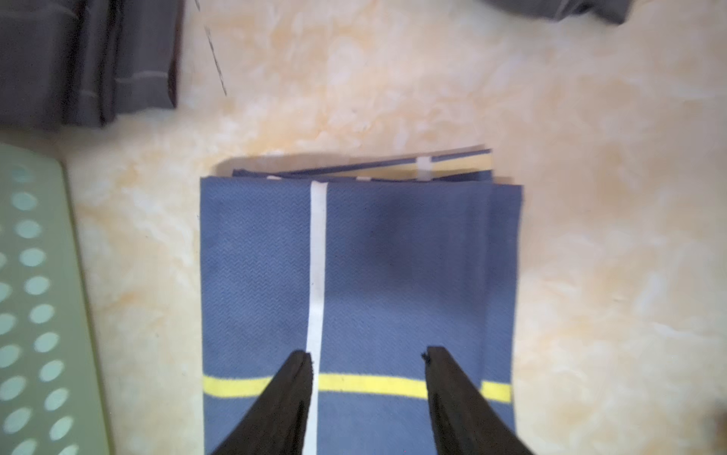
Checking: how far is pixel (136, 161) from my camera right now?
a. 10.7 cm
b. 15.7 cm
b.
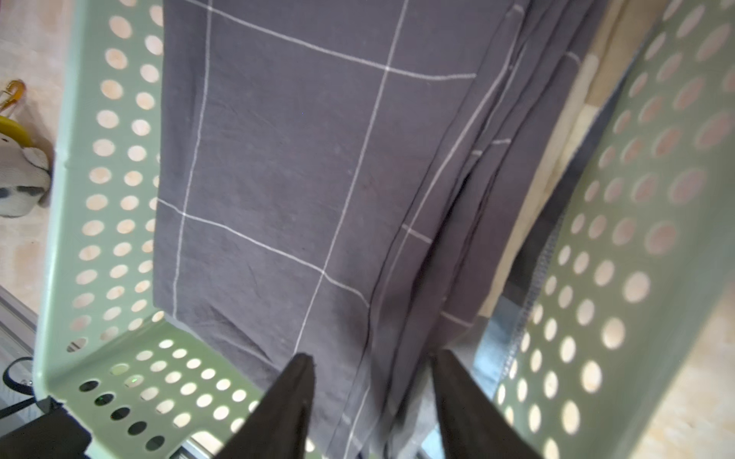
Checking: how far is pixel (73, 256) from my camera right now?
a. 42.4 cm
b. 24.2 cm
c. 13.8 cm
c.
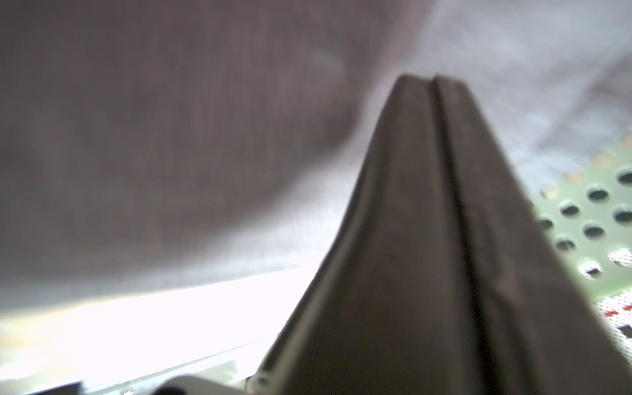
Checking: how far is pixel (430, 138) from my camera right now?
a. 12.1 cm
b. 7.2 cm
b.
